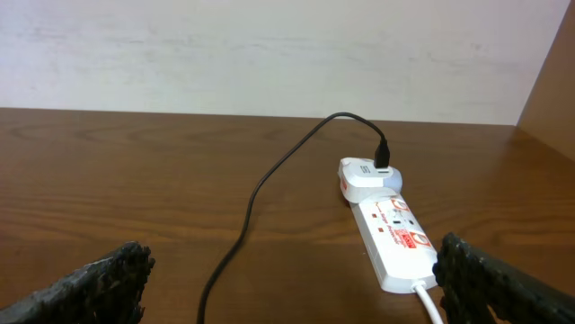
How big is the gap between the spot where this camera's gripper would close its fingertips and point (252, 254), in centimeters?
22.3

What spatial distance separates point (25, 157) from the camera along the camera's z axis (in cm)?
44.6

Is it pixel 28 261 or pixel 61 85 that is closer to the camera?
pixel 28 261

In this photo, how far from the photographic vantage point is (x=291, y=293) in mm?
268

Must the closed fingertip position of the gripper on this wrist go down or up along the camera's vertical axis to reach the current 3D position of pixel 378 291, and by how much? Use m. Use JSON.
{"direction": "down", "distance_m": 0.088}

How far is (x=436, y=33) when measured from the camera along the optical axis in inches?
21.74

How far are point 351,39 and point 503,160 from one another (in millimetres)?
347

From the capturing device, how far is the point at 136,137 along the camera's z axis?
51.6 cm

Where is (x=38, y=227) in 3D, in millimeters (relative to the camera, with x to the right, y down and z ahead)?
(-277, 75, 324)

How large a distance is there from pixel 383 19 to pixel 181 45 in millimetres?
378

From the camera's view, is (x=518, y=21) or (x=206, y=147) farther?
(x=518, y=21)

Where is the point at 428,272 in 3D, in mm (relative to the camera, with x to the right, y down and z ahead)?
(132, 103, 267)

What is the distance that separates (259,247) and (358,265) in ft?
0.347

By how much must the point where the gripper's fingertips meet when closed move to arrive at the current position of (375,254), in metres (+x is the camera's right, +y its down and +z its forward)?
(0.091, 0.060, 0.199)

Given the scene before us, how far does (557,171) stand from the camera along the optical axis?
1.574 feet

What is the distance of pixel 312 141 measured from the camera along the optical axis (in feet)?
1.746

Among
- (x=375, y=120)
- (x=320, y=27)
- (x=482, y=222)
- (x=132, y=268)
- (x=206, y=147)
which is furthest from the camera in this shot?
(x=375, y=120)

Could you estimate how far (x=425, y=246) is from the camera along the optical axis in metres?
0.290

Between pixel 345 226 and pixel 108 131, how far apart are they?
453 mm

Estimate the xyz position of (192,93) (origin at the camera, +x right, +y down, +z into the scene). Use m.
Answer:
(-0.186, -0.136, 0.588)

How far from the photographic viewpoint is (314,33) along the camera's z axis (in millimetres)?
542

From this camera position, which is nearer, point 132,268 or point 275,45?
point 132,268

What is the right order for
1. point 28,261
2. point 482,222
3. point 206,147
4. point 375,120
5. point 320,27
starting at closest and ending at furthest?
point 28,261 < point 482,222 < point 206,147 < point 320,27 < point 375,120

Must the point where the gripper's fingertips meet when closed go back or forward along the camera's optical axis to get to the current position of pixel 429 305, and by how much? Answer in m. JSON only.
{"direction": "forward", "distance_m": 0.150}

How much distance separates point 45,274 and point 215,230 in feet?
0.526

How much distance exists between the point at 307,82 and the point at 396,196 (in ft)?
1.056

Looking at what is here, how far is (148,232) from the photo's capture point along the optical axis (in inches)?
12.73
